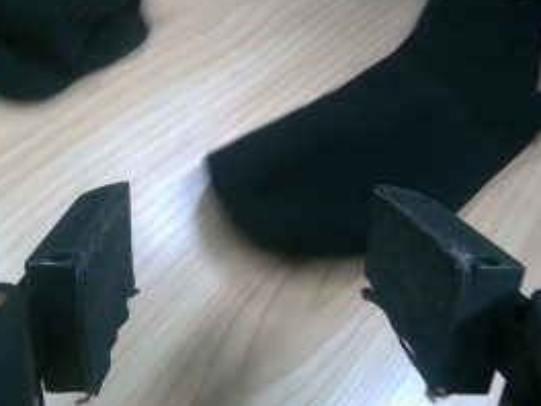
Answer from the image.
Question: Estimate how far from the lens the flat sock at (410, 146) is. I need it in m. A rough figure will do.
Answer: 0.21 m

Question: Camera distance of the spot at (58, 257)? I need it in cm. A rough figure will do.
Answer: 7 cm

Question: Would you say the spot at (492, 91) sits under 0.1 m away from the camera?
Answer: No

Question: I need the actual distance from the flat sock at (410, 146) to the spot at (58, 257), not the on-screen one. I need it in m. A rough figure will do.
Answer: 0.17 m

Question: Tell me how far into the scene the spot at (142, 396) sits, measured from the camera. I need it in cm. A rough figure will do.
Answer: 12 cm

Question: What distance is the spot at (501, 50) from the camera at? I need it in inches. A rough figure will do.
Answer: 11 in

